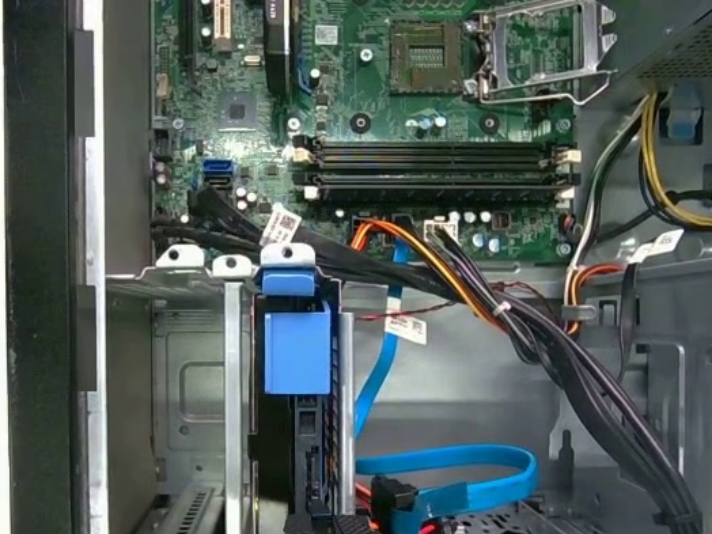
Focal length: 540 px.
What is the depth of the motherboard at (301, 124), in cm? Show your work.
True size ≈ 24.5 cm
Edges: (154, 120), (574, 133)
Size in the image = √((574 − 154)² + (133 − 120)²) = 420 px
Depth = focal length × true size / size in the image = 540 × 24.5 / 420 = 31.5 cm
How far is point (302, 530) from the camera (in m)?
0.148
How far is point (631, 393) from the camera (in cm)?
25.7
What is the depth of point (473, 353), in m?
0.334
